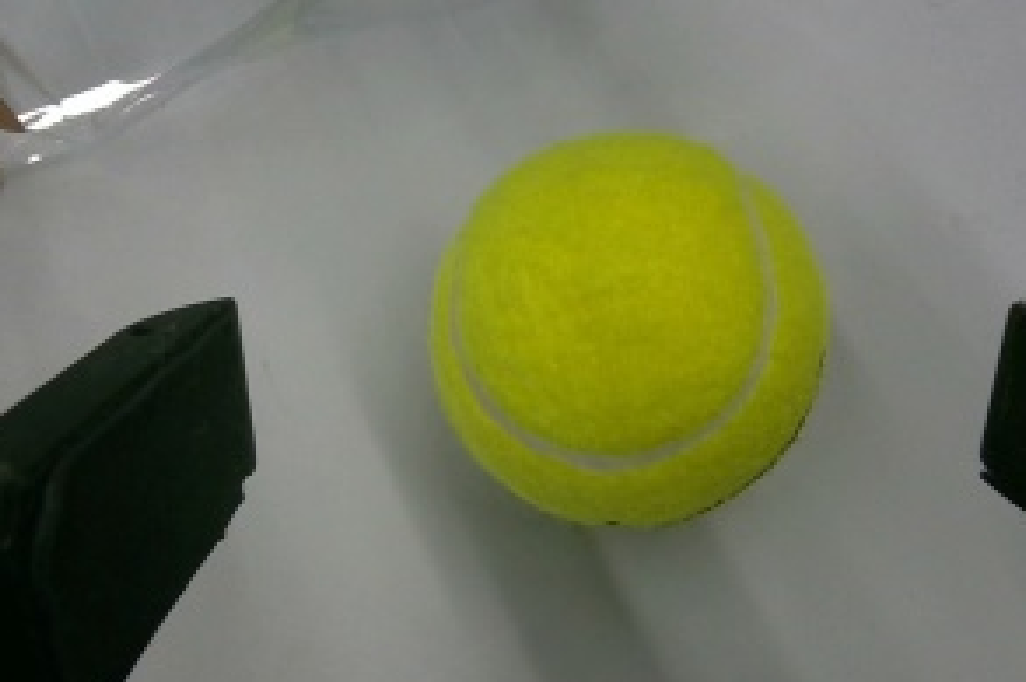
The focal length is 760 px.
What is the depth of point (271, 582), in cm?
14.8
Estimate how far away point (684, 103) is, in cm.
18.8
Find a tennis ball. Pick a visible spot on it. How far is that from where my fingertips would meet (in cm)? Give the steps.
Where the fingertips would meet: at (611, 337), depth ≈ 11.2 cm
Tennis ball: at (628, 323), depth ≈ 10.0 cm
Ahead = object depth - fingertip depth = 10.0 - 11.2 = -1.2 cm
Right of the fingertips ≈ 0.1 cm
Down from the fingertips ≈ -0.3 cm
Total distance = √(ahead² + right² + down²) = √((-1.2)² + 0.1² + (-0.3)²) = 1.2 cm
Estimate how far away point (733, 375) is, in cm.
10.1
